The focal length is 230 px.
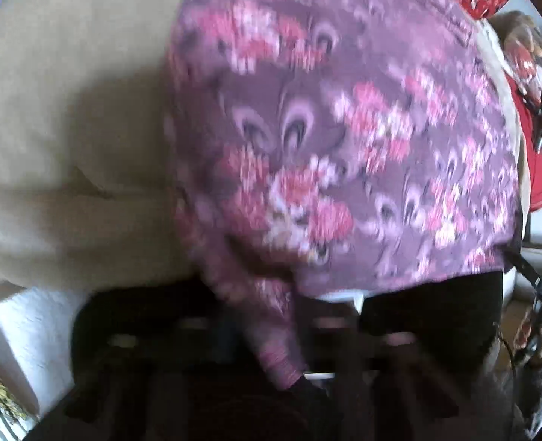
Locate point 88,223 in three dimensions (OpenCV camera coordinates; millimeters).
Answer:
(-110, 2, 109)

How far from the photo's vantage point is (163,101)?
116 mm

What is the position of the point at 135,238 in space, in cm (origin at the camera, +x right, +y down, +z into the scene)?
(-7.8, 1.0, 11.7)

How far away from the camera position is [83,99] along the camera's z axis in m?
0.099

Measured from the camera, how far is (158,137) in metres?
0.118

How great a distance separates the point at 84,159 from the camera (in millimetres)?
107

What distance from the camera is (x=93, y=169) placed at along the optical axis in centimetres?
11.0

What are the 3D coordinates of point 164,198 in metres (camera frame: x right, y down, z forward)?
(-0.061, -0.012, 0.123)

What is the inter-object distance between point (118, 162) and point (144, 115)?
1.26 inches

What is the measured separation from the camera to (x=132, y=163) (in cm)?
11.6

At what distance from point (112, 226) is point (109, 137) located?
5.4cm

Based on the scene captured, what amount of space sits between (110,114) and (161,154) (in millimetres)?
46

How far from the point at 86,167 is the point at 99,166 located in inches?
0.42

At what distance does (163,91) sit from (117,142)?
41 mm

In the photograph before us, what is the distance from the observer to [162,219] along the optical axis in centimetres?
12.2

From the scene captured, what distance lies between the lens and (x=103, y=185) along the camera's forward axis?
0.113 meters

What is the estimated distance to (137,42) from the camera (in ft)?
0.336

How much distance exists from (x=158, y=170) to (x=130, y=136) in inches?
1.13
